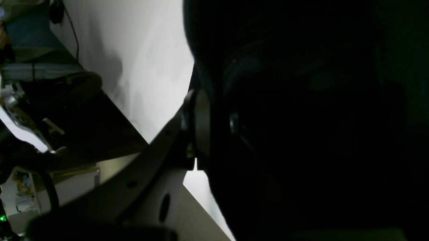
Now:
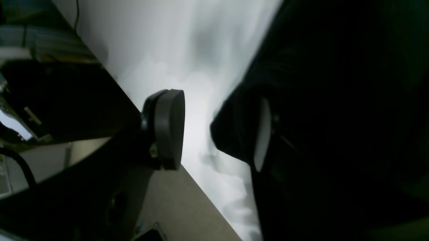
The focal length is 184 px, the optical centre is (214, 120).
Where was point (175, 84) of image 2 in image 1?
[148, 86]
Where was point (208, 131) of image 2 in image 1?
hidden
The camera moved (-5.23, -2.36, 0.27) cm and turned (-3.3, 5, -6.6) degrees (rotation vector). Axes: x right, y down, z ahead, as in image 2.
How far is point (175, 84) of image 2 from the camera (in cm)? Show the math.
In image 1: (148, 86)
Lens distortion: small
Without the rotation = (148, 86) rotated by (3.3, -5, 6.6) degrees = (133, 65)
Disparity in x = 133 − 175 = -42 px
Pixels from centre = 133 − 214 = -81 px
Depth = (focal length × move right − pixels from centre × move ahead) ÷ disparity = (184 × (-5.23) − (-81) × 0.27) ÷ (-42) = (-962.32 − (-21.87)) ÷ (-42) = -940.45 ÷ (-42) = 22.4 cm
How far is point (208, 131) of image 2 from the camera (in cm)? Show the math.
In image 1: hidden, so can't triangulate
Estimated depth ≈ 19.9 cm
